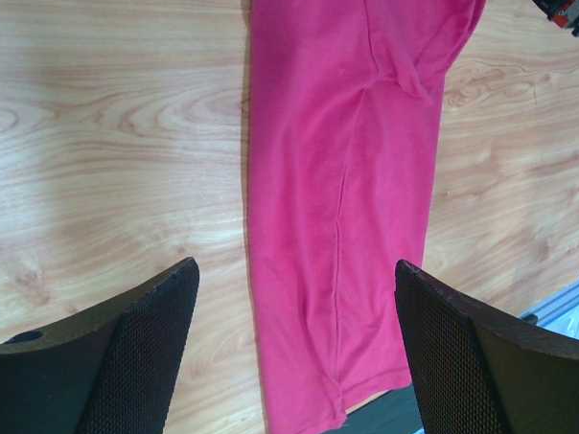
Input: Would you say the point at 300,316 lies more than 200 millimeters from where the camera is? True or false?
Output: true
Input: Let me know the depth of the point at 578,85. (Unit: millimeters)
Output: about 446 millimeters
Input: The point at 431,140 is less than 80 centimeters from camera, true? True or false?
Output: true
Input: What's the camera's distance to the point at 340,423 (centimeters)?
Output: about 41.4 centimeters
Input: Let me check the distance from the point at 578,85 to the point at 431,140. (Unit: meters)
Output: about 0.263 meters
